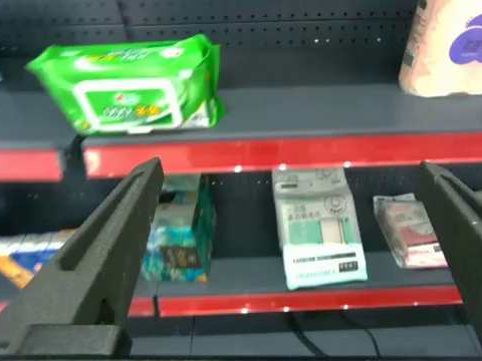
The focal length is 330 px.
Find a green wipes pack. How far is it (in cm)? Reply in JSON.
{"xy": [127, 82], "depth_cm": 40.0}
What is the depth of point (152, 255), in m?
0.713
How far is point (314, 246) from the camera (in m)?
0.727
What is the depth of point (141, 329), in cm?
100.5
